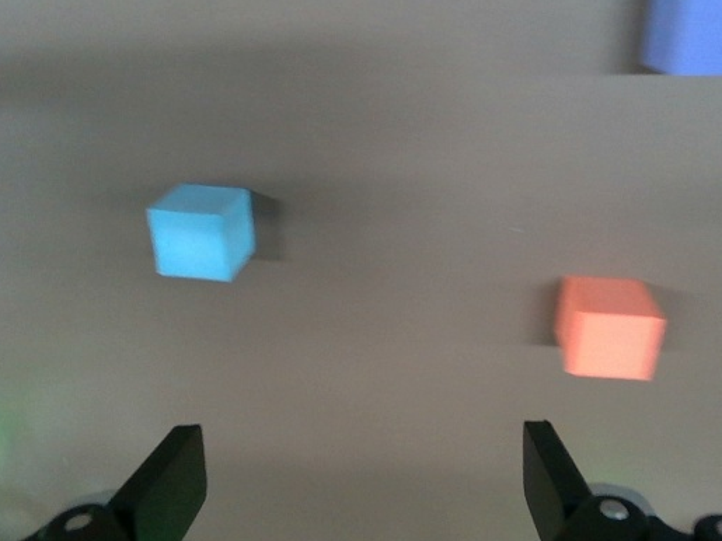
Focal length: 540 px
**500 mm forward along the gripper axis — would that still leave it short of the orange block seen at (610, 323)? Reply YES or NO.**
NO

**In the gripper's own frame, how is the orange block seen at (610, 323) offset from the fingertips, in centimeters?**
17.7 cm right, 3.9 cm down, 25.4 cm forward

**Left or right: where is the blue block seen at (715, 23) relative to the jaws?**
Right

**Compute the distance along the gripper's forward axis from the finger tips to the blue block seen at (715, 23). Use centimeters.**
17.7 cm

